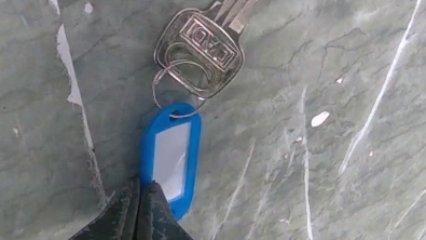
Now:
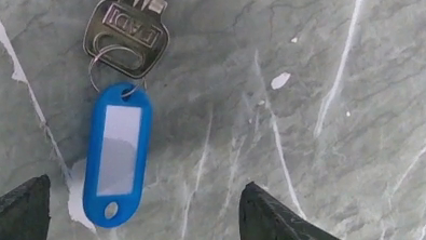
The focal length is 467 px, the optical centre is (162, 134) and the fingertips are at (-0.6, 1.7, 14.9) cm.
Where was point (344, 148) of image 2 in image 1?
[361, 186]
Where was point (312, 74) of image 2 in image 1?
[348, 114]
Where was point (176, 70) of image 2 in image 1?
[229, 103]
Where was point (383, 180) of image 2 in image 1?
[387, 216]
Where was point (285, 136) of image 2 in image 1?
[313, 172]
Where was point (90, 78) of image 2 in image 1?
[152, 95]
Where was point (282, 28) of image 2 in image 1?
[330, 69]
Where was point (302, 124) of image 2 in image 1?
[330, 162]
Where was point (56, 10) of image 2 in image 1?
[126, 32]
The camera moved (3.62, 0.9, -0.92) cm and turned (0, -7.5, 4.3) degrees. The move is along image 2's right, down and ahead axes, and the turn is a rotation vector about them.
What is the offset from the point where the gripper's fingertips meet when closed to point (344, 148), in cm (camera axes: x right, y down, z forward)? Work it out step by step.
Match in image 1: (361, 186)
Lens distortion: small
With the camera's turn undone = (361, 186) rotated by (0, 7.5, -4.3) degrees = (442, 171)
Shift in x = 442 - 344 = 98 px
Pixels from centre = 442 - 162 = 280 px
Depth = (focal length * move right - pixels from centre * move ahead) / shift = (467 * 3.62 - 280 * (-0.92)) / 98 = (1690.54 - (-257.6)) / 98 = 1948.14 / 98 = 19.9 cm
Right of the camera = (x - centre x) * depth / focal length = (344 - 162) * 19.9 / 467 = 7.8 cm
Down from the camera = (y - centre y) * depth / focal length = (148 - 134) * 19.9 / 467 = 0.6 cm
Offset = (right, down, depth) - fingertips = (7.8, 0.6, 19.9) - (-0.6, 1.7, 14.9) = (8.4, -1.1, 5.0) cm
Would the fingertips close on that exact spot? no
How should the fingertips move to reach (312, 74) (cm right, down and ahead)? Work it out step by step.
Match in image 1: (348, 114)
Lens distortion: small
With the camera's turn undone = (348, 114) rotated by (0, 7.5, -4.3) degrees = (421, 96)
Shift in x = 421 - 312 = 109 px
Pixels from centre = 421 - 162 = 259 px
Depth = (focal length * move right - pixels from centre * move ahead) / shift = (467 * 3.62 - 259 * (-0.92)) / 109 = (1690.54 - (-238.28)) / 109 = 1928.82 / 109 = 17.7 cm
Right of the camera = (x - centre x) * depth / focal length = (312 - 162) * 17.7 / 467 = 5.7 cm
Down from the camera = (y - centre y) * depth / focal length = (74 - 134) * 17.7 / 467 = -2.3 cm
Offset = (right, down, depth) - fingertips = (5.7, -2.3, 17.7) - (-0.6, 1.7, 14.9) = (6.3, -4.0, 2.8) cm
Would the fingertips close on that exact spot? no
